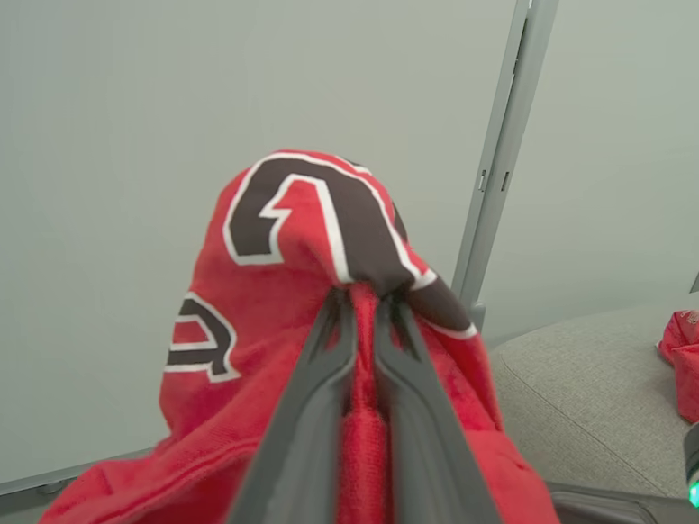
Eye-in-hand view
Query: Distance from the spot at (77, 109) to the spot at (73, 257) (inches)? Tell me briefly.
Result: The distance is about 6.4 inches.
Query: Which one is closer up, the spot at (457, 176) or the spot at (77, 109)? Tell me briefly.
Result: The spot at (77, 109) is nearer the lens.
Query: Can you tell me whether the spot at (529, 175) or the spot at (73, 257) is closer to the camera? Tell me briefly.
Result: the spot at (73, 257)
